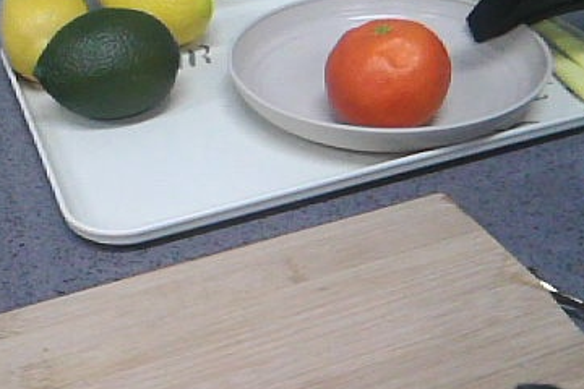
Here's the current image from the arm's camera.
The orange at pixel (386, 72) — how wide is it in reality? 6.8 cm.
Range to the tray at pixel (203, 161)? 46.4 cm.
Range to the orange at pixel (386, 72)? 43.2 cm.
